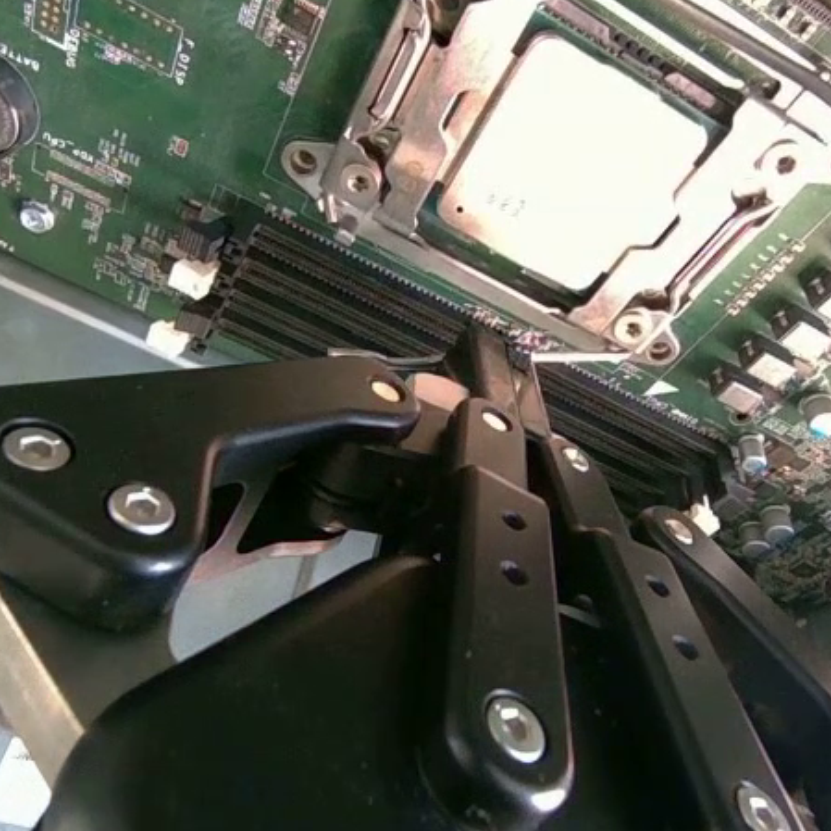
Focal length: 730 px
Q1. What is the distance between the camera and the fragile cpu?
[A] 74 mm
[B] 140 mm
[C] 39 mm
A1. [B] 140 mm

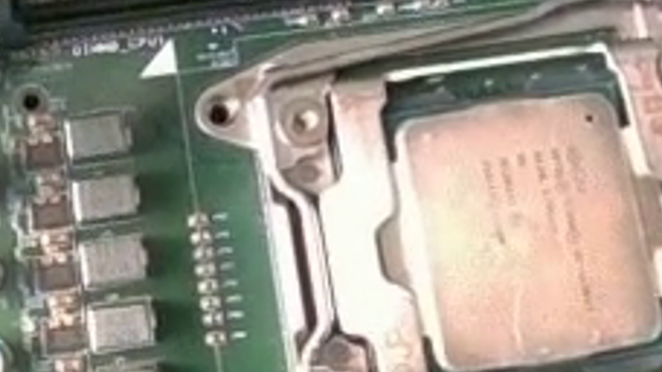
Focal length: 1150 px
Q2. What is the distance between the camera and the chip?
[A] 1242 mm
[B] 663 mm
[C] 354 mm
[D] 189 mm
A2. [D] 189 mm

